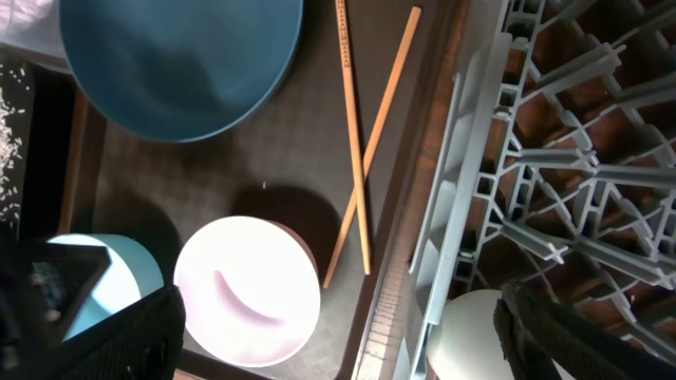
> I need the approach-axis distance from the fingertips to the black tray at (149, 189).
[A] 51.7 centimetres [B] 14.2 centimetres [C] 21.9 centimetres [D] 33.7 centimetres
[C] 21.9 centimetres
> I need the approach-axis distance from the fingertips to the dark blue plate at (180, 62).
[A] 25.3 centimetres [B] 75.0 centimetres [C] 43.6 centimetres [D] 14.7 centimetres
[A] 25.3 centimetres
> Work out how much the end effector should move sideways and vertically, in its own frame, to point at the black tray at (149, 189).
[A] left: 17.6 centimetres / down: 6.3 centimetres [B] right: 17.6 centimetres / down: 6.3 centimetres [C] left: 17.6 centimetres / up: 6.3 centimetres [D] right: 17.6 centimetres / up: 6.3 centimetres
[A] left: 17.6 centimetres / down: 6.3 centimetres
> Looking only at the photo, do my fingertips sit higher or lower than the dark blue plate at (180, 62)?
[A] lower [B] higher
[A] lower
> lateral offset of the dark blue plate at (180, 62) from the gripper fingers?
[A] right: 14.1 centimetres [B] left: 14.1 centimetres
[B] left: 14.1 centimetres
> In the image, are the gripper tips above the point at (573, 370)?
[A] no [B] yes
[B] yes
